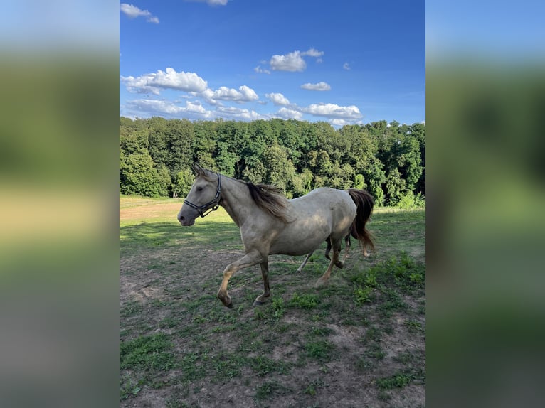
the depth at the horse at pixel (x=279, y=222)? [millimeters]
~3786 millimeters
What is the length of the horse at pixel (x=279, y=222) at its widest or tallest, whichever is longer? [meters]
~2.150 meters
